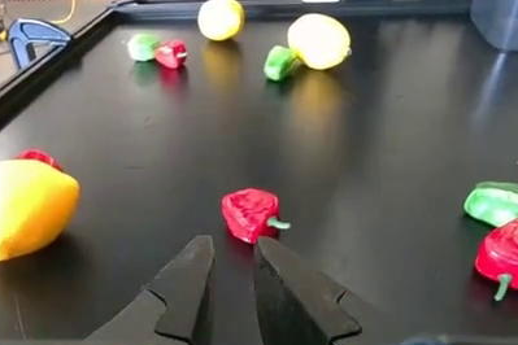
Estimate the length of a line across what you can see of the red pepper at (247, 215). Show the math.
Physical size ≈ 3.3 cm
Opposite edges: (226, 224), (278, 203)
Size in pixels = sqrt((278 - 226)^2 + (224 - 203)^2) = 56 px
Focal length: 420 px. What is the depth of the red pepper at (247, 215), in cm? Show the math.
Depth = focal length * physical size / size in pixels = 420 * 3.3 / 56 = 24.8 cm
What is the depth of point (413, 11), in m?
0.532
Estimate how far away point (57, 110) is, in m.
0.422
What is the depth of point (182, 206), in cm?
28.4
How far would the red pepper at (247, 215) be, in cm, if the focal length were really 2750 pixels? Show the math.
Depth = focal length * physical size / size in pixels = 2750 * 3.3 / 56 = 162.1 cm
